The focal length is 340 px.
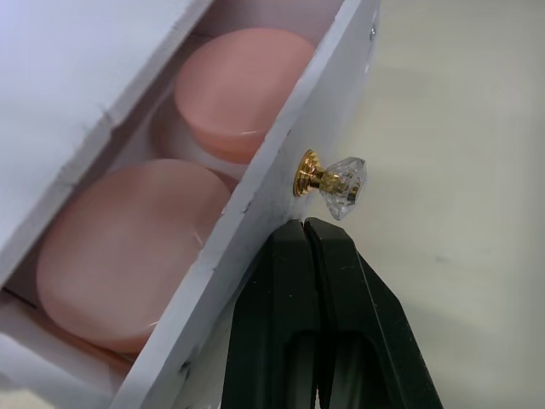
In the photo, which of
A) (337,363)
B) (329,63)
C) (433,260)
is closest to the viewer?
(337,363)

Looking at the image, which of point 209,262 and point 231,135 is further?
point 231,135

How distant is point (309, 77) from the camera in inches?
3.05

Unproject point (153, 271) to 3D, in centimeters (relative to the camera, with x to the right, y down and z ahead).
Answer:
(-2.8, 1.6, 7.8)

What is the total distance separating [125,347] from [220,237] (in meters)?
0.034

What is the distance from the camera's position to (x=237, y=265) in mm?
69

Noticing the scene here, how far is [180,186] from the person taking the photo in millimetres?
89

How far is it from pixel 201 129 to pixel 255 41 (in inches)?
1.38

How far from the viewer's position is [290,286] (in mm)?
62

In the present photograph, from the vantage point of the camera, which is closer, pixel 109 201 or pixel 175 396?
pixel 175 396

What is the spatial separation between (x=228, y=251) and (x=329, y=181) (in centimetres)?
3.1

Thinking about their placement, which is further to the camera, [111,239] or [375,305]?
[111,239]

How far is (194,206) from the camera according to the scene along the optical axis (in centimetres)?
8.6

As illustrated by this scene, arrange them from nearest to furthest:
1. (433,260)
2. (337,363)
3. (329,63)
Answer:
(337,363)
(329,63)
(433,260)

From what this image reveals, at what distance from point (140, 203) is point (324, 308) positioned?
55mm

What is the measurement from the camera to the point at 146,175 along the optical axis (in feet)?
0.298

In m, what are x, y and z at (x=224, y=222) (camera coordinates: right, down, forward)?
(-0.009, 0.004, 0.064)

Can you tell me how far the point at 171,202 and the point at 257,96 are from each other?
0.040 metres

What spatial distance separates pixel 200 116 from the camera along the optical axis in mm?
100

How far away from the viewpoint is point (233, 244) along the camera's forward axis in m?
0.065

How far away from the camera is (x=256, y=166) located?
69 mm

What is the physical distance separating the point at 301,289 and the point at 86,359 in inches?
1.88

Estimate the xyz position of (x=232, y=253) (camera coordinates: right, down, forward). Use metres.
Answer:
(-0.008, 0.010, 0.066)
